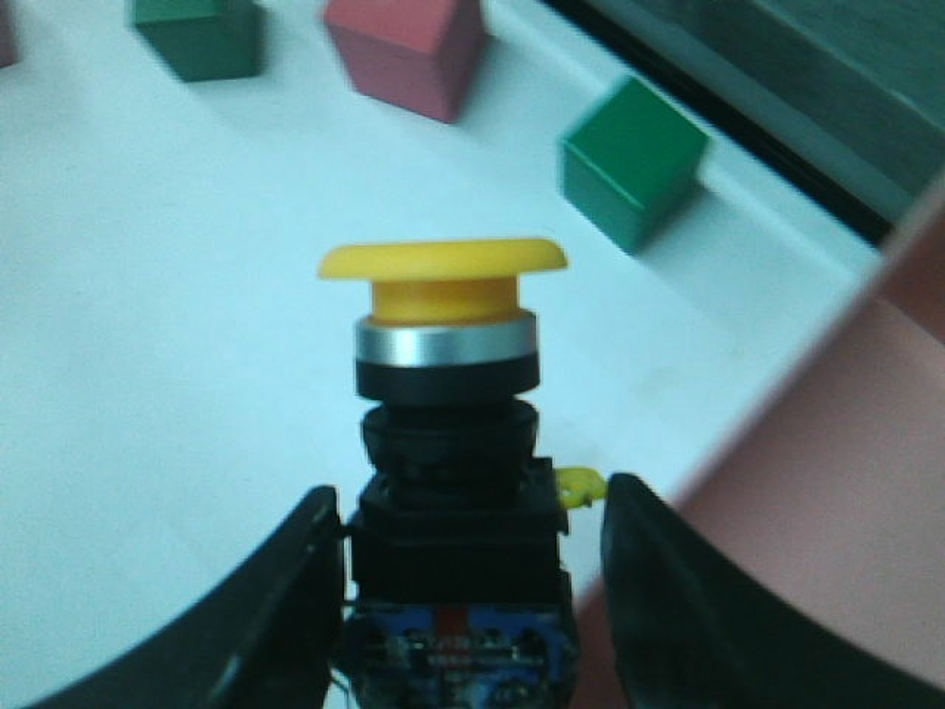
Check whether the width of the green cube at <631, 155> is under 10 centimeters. yes
